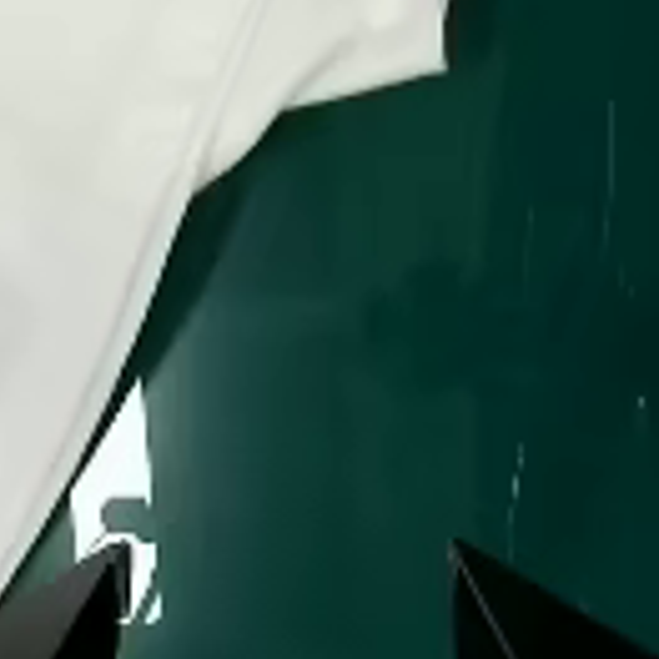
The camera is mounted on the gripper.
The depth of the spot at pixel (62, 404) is 0.307m.
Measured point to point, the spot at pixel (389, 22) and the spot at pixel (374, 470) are 0.112m apart.
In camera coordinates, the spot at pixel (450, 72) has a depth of 0.288m.
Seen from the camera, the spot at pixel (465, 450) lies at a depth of 0.298m.
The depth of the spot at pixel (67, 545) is 0.315m.
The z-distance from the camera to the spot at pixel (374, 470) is 0.301m.
